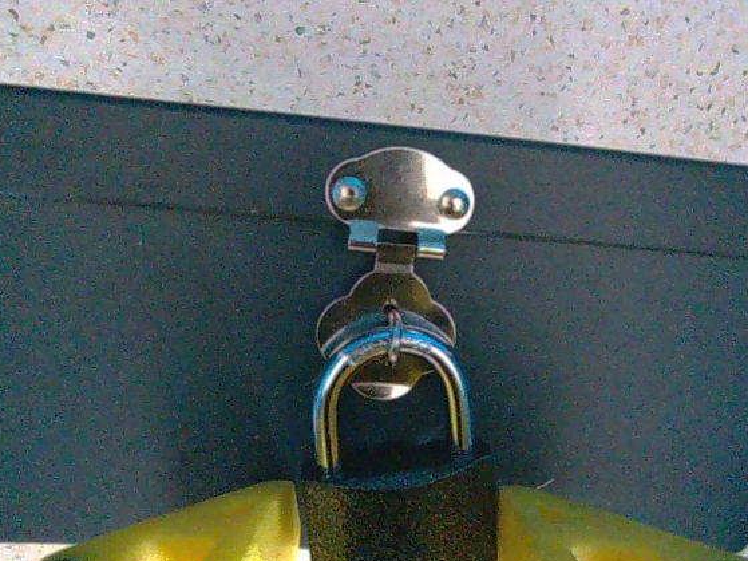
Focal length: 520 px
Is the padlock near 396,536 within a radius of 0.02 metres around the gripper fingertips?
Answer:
Yes.
